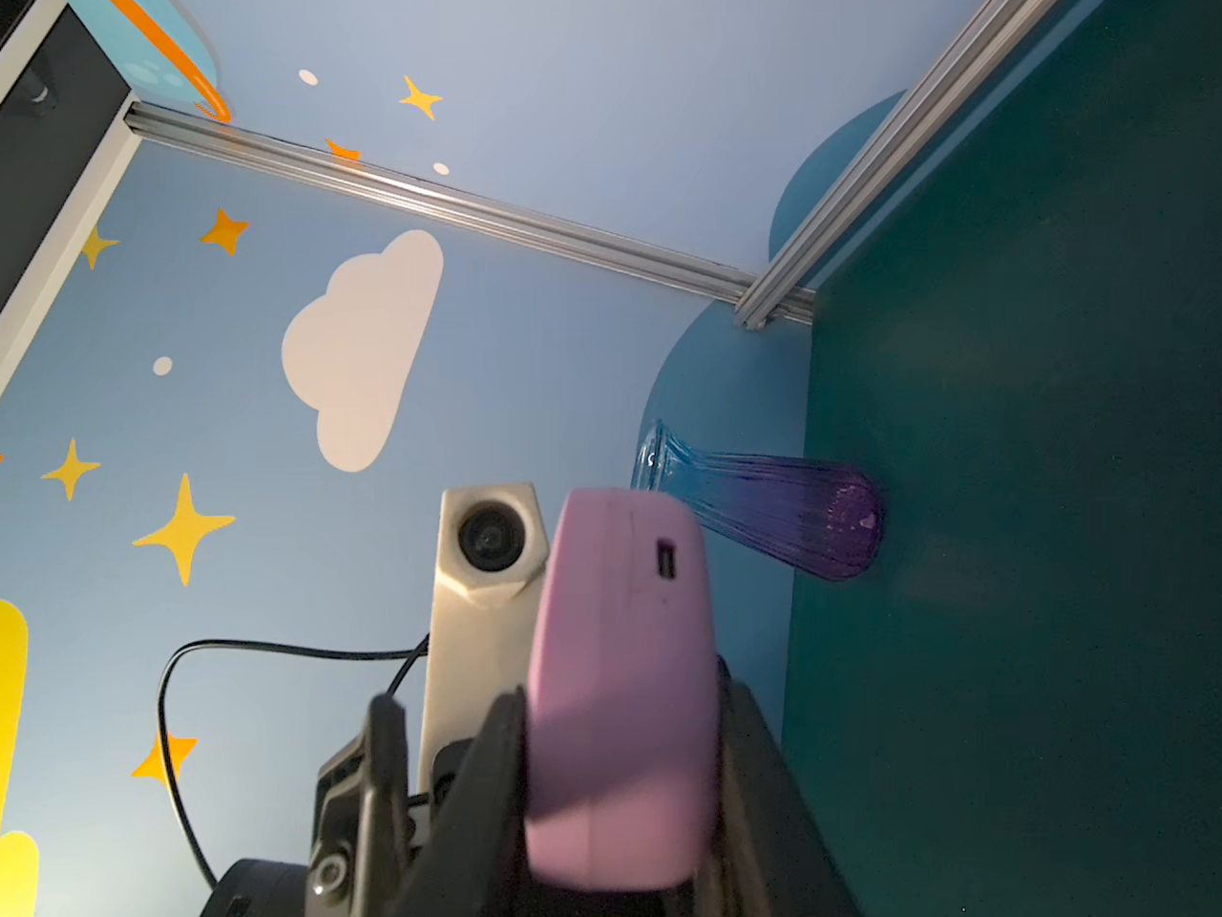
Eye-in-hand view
Query: The pink case @ <626, 662> width, in cm? Answer in a sentence.
Result: Edge to edge, the pink case @ <626, 662> spans 2.5 centimeters.
Query: How far does the camera sit from the pink case @ <626, 662>, in cm? Answer in a sentence.
Result: The distance from the camera to the pink case @ <626, 662> is 8.5 centimeters.
